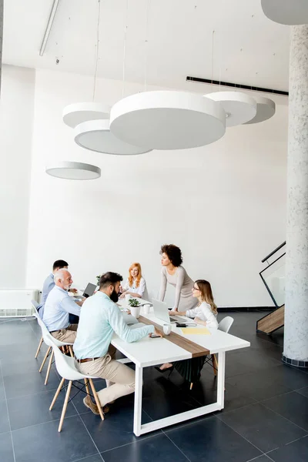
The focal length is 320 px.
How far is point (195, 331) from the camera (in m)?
3.443
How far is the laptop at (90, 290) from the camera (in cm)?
518.4
